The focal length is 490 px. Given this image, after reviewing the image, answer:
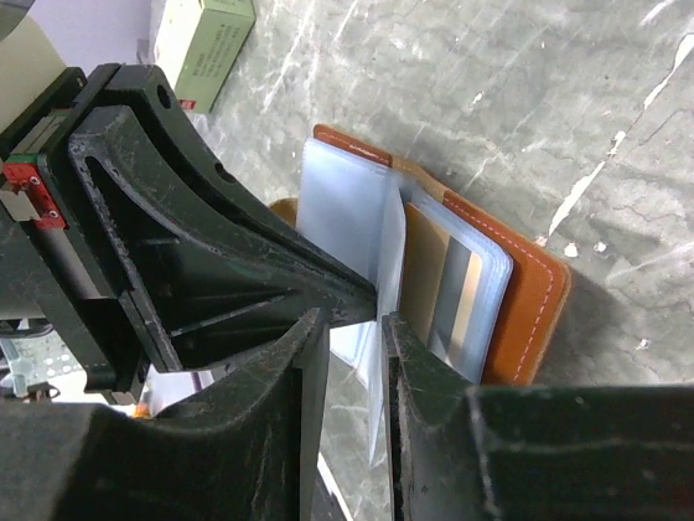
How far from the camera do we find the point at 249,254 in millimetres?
165

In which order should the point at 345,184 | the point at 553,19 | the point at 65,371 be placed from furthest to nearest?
the point at 65,371
the point at 345,184
the point at 553,19

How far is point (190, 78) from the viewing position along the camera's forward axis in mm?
338

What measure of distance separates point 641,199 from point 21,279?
165 mm

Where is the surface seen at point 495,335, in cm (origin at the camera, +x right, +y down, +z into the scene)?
(4.1, 2.1, 13.2)

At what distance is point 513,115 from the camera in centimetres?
14.6

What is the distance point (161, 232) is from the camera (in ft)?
0.50

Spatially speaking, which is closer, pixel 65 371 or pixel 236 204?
pixel 236 204

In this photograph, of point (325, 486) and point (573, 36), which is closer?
point (573, 36)

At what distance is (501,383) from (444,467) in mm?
93

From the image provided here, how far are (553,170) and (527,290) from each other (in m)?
0.04

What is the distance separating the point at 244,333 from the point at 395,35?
0.426 feet

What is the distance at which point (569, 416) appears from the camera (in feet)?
0.10

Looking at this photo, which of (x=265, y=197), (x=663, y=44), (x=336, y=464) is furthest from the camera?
(x=265, y=197)

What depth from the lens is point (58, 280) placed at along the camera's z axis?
0.459 ft

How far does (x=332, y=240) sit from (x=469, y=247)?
0.07 meters

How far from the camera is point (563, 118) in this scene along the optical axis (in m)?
0.13

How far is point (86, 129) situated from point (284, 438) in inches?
3.89

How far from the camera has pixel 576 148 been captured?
0.424 feet

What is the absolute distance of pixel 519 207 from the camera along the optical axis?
14.7cm

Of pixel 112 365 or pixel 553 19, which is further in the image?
pixel 112 365

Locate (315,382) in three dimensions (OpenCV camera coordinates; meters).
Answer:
(-0.007, 0.028, 0.113)

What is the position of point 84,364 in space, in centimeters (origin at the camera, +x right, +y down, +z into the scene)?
(-8.6, 3.4, 16.4)
